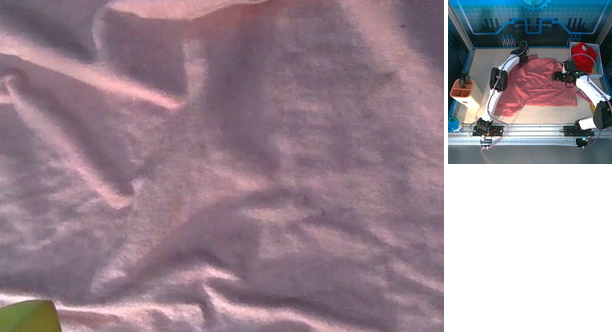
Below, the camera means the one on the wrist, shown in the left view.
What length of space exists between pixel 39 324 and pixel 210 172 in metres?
0.15

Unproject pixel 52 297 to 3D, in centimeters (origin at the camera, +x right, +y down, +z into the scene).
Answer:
(-9.3, 7.2, 25.8)

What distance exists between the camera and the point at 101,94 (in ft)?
0.82

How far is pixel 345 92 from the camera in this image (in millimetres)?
214

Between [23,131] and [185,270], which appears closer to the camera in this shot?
[185,270]

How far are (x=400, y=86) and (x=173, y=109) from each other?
0.368 ft

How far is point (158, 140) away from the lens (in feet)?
0.79

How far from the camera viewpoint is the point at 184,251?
0.770 feet

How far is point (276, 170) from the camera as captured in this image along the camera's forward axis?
222 millimetres

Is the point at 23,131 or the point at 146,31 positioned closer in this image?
the point at 146,31

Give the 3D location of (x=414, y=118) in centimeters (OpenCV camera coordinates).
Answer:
(8.7, -2.2, 20.3)

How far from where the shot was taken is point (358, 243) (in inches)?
8.24

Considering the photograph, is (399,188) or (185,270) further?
(185,270)

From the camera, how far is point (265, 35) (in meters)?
0.23

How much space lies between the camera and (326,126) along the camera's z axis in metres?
0.22

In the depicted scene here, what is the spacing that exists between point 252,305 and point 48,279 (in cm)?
11.6

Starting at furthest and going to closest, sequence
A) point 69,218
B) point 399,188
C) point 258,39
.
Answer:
point 69,218, point 258,39, point 399,188

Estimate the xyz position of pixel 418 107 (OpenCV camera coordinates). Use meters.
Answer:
(0.089, -0.027, 0.203)

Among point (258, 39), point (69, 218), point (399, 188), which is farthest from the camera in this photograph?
point (69, 218)

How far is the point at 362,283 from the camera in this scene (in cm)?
20.8

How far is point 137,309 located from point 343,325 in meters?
0.10

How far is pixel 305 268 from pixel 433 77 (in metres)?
0.11

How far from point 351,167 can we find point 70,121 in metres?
0.15
